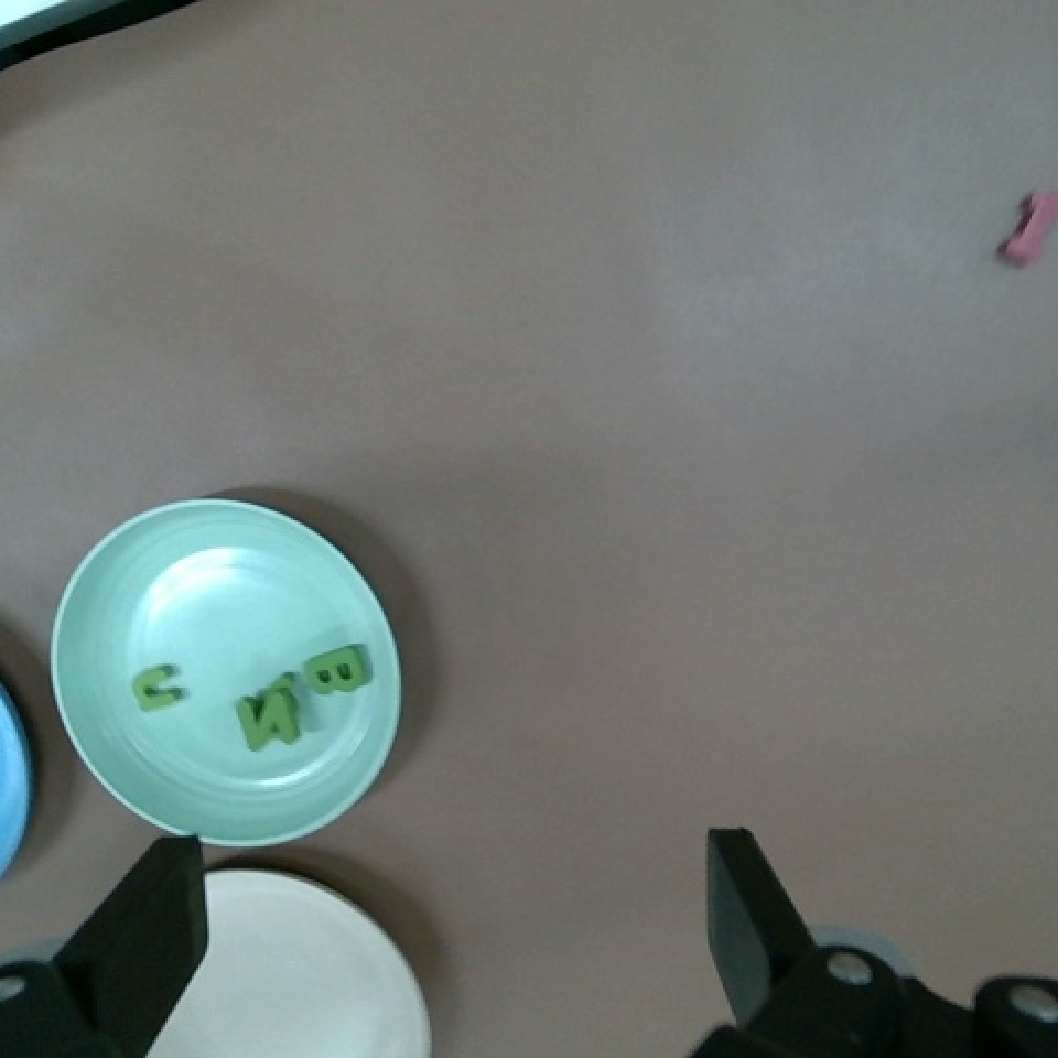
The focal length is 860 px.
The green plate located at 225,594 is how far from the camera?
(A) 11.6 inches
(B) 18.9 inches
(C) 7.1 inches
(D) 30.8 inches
B
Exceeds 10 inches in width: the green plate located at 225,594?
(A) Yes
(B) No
B
